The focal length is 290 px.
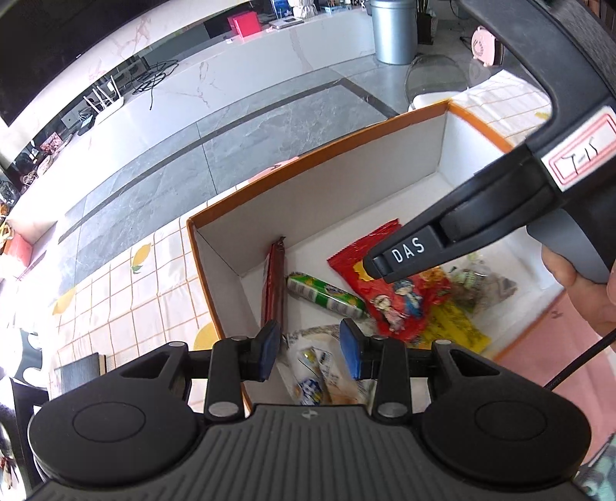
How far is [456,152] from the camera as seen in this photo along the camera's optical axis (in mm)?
282

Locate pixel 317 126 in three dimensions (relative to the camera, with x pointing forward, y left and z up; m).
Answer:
(1.073, -0.034, 0.524)

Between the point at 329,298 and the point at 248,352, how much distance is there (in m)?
0.166

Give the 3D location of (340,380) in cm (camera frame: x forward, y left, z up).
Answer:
(19.0, -2.2, -8.7)

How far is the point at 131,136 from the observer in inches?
46.38

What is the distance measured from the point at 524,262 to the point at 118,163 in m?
1.700

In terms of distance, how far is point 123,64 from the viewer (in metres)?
1.031

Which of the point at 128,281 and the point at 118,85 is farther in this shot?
the point at 118,85

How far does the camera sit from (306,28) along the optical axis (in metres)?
1.123

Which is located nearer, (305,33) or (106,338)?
(106,338)

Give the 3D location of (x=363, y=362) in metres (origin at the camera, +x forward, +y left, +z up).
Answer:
(0.100, -0.020, -0.039)

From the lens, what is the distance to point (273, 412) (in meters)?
0.060

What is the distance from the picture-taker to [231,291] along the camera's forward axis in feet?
0.859

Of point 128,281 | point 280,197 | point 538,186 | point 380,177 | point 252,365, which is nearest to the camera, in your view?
point 538,186

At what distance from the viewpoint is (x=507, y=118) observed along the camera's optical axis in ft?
1.217

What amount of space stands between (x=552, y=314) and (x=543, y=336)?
0.095 feet

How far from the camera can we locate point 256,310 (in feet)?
0.959

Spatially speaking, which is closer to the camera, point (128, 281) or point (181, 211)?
point (128, 281)

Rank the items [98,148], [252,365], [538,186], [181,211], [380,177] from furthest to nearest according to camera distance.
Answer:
1. [98,148]
2. [181,211]
3. [380,177]
4. [252,365]
5. [538,186]

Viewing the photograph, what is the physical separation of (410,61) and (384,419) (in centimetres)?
171.0

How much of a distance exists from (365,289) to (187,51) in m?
1.718

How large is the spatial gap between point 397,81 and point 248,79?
0.745 metres

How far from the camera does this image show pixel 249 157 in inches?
41.75
